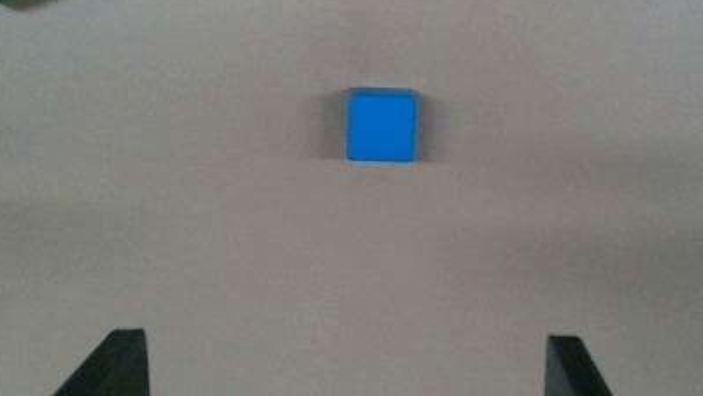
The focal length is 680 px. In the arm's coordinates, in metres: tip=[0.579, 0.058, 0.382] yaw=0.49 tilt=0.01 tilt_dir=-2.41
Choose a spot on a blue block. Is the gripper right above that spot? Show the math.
Blue block: pixel (381, 111)
Where the gripper would land: (384, 131)
Offset right in the image ≈ -0.001 m
Offset up in the image ≈ 0.014 m
Image right, in the arm's axes = (cos(yaw), sin(yaw)) = (cos(0.49), sin(0.49)) = (0.882, 0.471)
Image up, in the arm's axes = (-sin(yaw), cos(yaw)) = (-0.471, 0.882)
Move = offset right × image right + offset up × image up = -0.001 × (0.882, 0.471) + 0.014 × (-0.471, 0.882) = (-0.007, 0.012) m
Target = tip + move = (0.579, 0.058) + (-0.007, 0.012) = (0.572, 0.070) m
Distance to move = √((-0.007)² + 0.012²) = 0.014 m
Lined up (within 0.02 m)? 0.014 < 0.02, so yes
